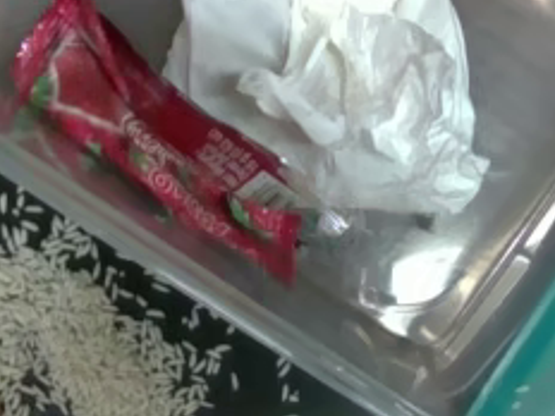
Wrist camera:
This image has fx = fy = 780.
Looking at this photo, is the spot at pixel (357, 158) farther from the camera than the spot at pixel (10, 147)? (Y/N) Answer: Y.
Let me know the depth of the spot at pixel (278, 362). In centimeters, please. Answer: 29.3
How far away does the spot at pixel (312, 271) sit from the point where this was shot? In centimeters, please. Answer: 28.8
Work out how far the spot at pixel (194, 242) is from the camera's viewpoint. In centimeters, please. Answer: 23.3
